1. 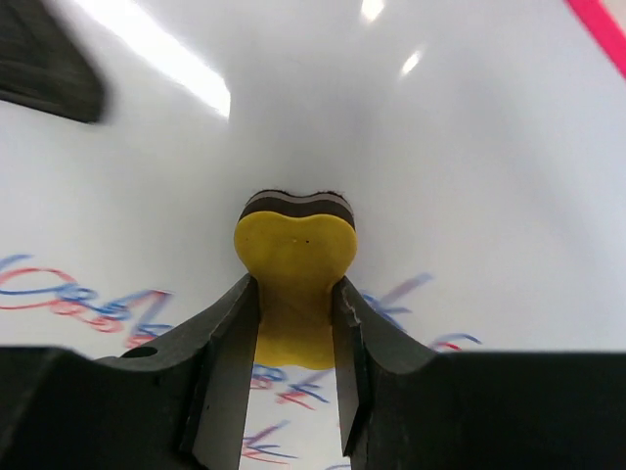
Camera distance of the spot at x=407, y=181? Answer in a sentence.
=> Measured from the camera, the spot at x=407, y=181 is 13.4 centimeters away.
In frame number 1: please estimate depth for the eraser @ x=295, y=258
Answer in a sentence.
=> Seen from the camera, the eraser @ x=295, y=258 lies at a depth of 12.9 centimeters.
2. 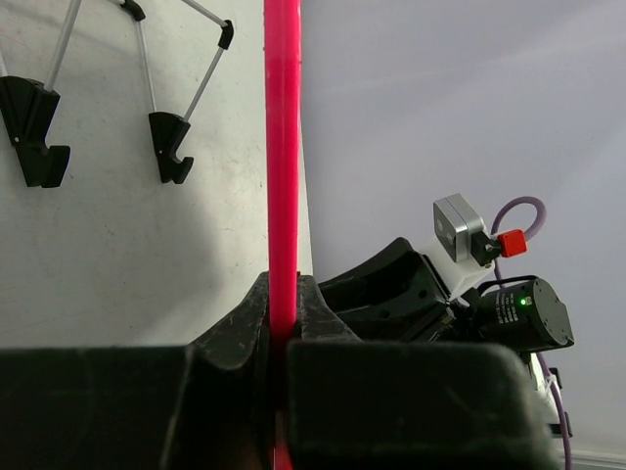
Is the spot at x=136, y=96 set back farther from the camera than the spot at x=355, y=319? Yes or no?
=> yes
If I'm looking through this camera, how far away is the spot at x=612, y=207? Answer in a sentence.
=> The spot at x=612, y=207 lies at roughly 71.2 centimeters from the camera.
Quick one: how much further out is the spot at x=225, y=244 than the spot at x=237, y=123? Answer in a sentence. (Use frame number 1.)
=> How much farther the spot at x=225, y=244 is than the spot at x=237, y=123 from the camera: 2.6 centimeters.
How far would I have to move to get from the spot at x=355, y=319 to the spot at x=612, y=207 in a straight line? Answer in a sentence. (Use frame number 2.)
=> The distance separating the spot at x=355, y=319 and the spot at x=612, y=207 is roughly 68.6 centimeters.
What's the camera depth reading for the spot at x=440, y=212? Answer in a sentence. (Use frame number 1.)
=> The camera sees the spot at x=440, y=212 at a depth of 14.1 centimeters.
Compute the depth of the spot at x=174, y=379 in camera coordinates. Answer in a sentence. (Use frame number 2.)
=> From the look of it, the spot at x=174, y=379 is 3.8 centimeters from the camera.
